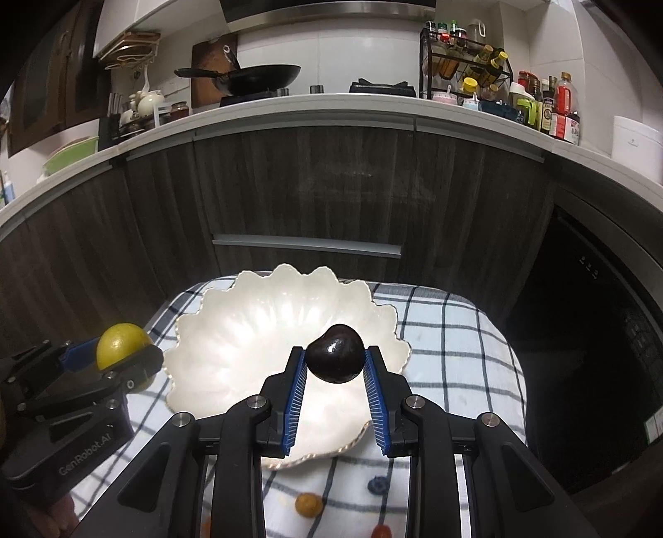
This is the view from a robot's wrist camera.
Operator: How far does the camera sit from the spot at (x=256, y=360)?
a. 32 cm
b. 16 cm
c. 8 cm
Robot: a
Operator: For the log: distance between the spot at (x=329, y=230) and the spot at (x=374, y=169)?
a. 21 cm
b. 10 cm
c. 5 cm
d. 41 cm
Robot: a
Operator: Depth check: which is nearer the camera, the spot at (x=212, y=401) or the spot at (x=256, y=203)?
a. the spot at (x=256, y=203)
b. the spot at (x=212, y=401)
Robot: b
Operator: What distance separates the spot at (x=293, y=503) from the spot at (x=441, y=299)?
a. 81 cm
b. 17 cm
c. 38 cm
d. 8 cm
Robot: c
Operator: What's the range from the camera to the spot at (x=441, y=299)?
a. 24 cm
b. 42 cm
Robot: b
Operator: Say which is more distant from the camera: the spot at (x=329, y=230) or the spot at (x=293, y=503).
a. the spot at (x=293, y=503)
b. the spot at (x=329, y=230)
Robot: b
